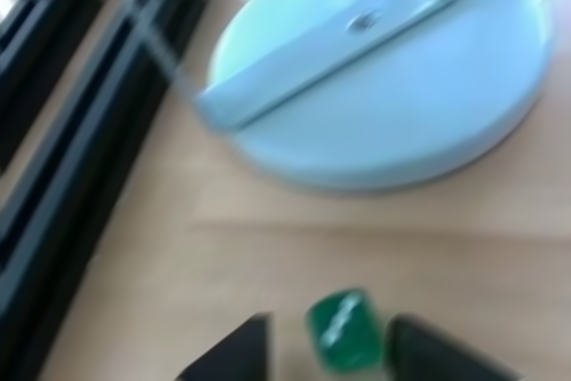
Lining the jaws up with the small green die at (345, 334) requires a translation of 4 millimetres to the right and 1 millimetre up.
